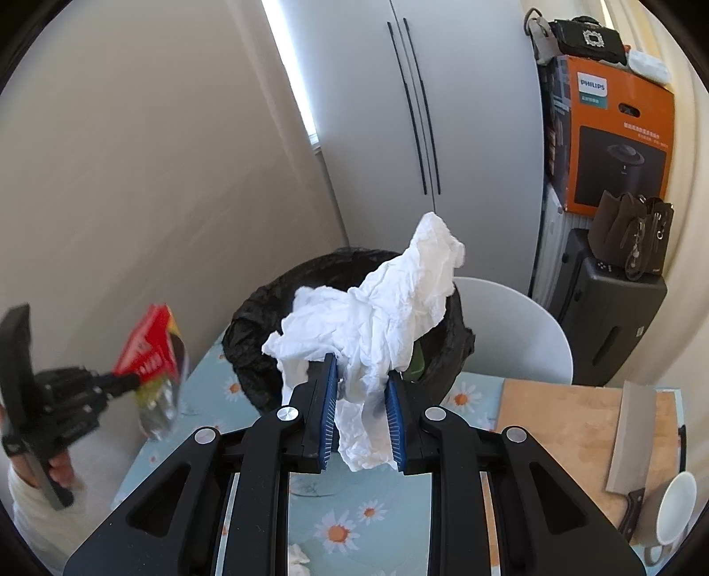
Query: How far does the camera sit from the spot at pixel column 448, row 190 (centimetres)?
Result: 106.7 centimetres
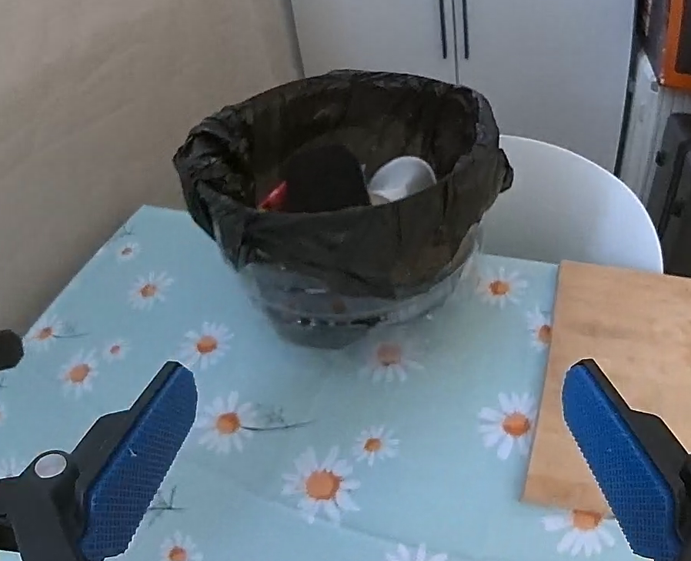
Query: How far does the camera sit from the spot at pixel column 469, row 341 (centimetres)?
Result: 41.9 centimetres
